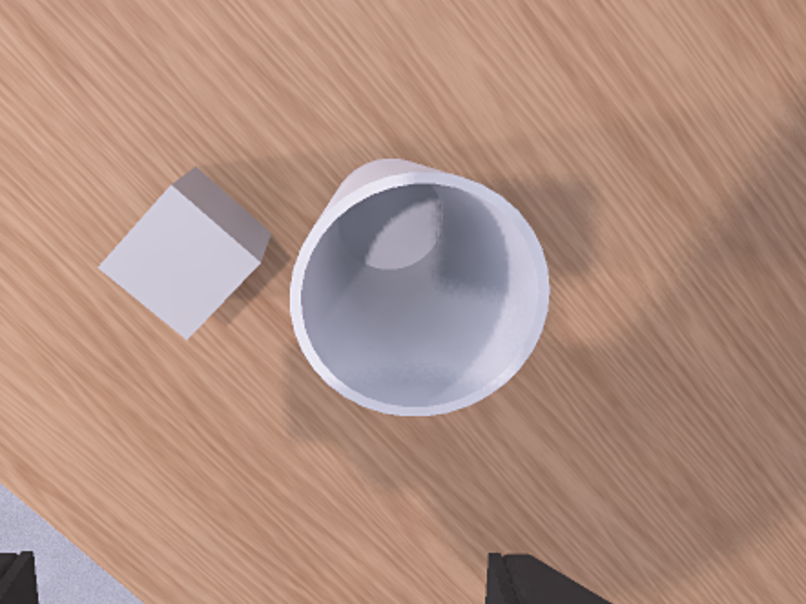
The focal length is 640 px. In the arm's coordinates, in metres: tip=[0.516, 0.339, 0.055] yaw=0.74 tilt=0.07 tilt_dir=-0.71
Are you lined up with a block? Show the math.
Block: pixel (188, 252)
Going straight down, the gripper lands at: (298, 329)
Gap right in the image ≈ -0.041 m
Gap up in the image ≈ 0.005 m
Image right, in the arm's axes = (cos(yaw), sin(yaw)) = (cos(0.74), sin(0.74)) = (0.738, 0.674)
Image up, in the arm's axes = (-sin(yaw), cos(yaw)) = (-0.674, 0.738)
Move = gap right × image right + gap up × image up = -0.041 × (0.738, 0.674) + 0.005 × (-0.674, 0.738) = (-0.034, -0.024) m
New position = tip + move = (0.516, 0.339) + (-0.034, -0.024) = (0.482, 0.315) m
Length of the move = √((-0.034)² + (-0.024)²) = 0.042 m
Lined up (within 0.02 m)? 0.042 ≥ 0.02, so no
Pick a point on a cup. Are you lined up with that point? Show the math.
Cup: pixel (418, 291)
Going straight down, the gripper lands at: (298, 329)
Gap right in the image ≈ 0.043 m
Gap up in the image ≈ -0.014 m, after correcting for the viewing angle (in raw pixels, the point is above the landing spot)
Image right, in the arm's axes = (cos(yaw), sin(yaw)) = (cos(0.74), sin(0.74)) = (0.738, 0.674)
Image up, in the arm's axes = (-sin(yaw), cos(yaw)) = (-0.674, 0.738)
Move = gap right × image right + gap up × image up = 0.043 × (0.738, 0.674) + (-0.014) × (-0.674, 0.738) = (0.041, 0.019) m
New position = tip + move = (0.516, 0.339) + (0.041, 0.019) = (0.557, 0.358) m
Length of the move = √(0.041² + 0.019²) = 0.045 m
Lined up (within 0.02 m)? 0.045 ≥ 0.02, so no
